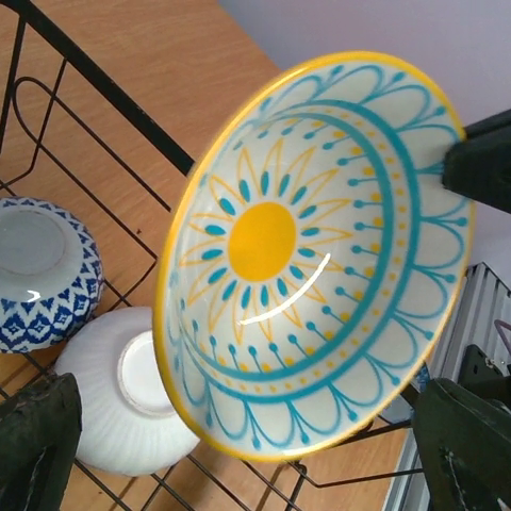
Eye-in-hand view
The white ribbed bowl at (134, 435) stays where it is. Does the rack at (28, 160) need to be moved left or right to reach it? Right.
Is the rack at (28, 160) farther from the camera or closer to it than the blue-and-white bowl at (14, 272)? Farther.
quick one: does the blue-and-white bowl at (14, 272) move right or left to get to the white ribbed bowl at (134, 435)? Right.
For the rack at (28, 160) to reach the white ribbed bowl at (134, 435), which depth direction relative to the camera is needed: farther or closer? Closer.
The blue-and-white bowl at (14, 272) is the goal: which vertical direction on screen gets the white ribbed bowl at (134, 435) there? Up.
